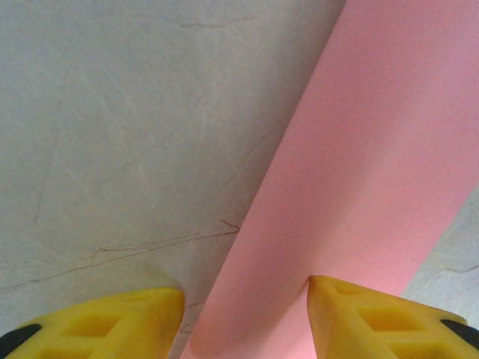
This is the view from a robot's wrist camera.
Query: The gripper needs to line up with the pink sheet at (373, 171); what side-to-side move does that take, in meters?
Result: right by 0.037 m
